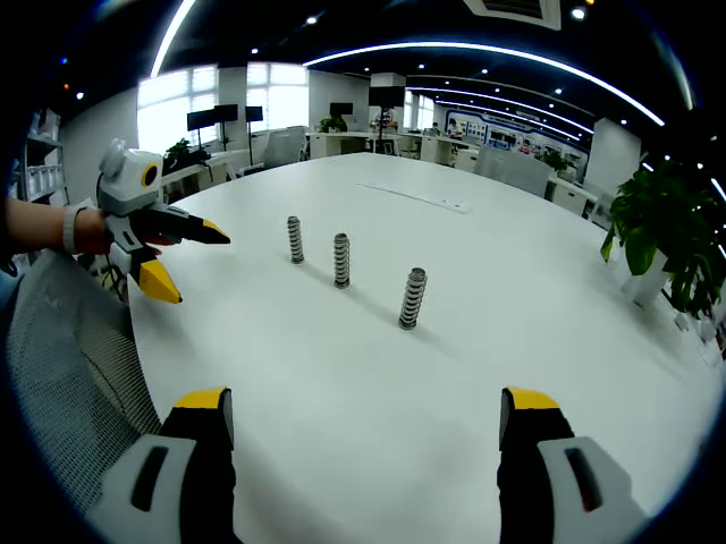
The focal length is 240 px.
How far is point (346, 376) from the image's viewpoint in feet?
0.560

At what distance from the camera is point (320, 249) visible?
31.8 centimetres

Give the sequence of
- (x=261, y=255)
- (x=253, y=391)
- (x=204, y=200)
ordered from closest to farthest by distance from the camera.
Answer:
(x=253, y=391)
(x=261, y=255)
(x=204, y=200)

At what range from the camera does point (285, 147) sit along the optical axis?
92.02 inches

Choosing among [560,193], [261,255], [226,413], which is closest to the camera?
[226,413]

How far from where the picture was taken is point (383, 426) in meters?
0.139

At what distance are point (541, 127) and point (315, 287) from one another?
8136 mm

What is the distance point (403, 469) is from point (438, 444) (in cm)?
3.0

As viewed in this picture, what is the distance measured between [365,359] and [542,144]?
810.8 centimetres

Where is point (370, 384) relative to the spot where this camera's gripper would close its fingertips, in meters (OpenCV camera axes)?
(-0.002, 0.017, 0.041)

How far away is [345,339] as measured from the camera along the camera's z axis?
0.658ft

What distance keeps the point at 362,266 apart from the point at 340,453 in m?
0.211

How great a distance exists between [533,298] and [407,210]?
29.5cm

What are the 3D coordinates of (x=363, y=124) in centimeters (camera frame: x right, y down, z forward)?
(-11.4, -424.1, 548.4)

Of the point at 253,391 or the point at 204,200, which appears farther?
the point at 204,200

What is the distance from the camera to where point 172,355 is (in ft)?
0.531

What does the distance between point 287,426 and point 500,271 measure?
31.1cm

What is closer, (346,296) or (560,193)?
(346,296)

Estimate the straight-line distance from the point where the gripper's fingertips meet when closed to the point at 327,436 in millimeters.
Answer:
53

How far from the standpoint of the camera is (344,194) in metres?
0.526

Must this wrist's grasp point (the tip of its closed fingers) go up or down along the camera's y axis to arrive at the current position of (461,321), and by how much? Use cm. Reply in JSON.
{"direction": "up", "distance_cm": 2.0}

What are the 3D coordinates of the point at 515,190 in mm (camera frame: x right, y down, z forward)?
(600, -360, 782)

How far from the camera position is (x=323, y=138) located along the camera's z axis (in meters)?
3.447

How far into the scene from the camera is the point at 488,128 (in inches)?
221.37

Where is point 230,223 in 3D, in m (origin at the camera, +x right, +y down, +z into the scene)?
(-0.261, -0.106, 0.392)

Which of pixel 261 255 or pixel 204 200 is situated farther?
pixel 204 200

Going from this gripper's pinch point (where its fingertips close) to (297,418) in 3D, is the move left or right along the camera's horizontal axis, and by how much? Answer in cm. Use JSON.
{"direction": "left", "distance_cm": 5.3}
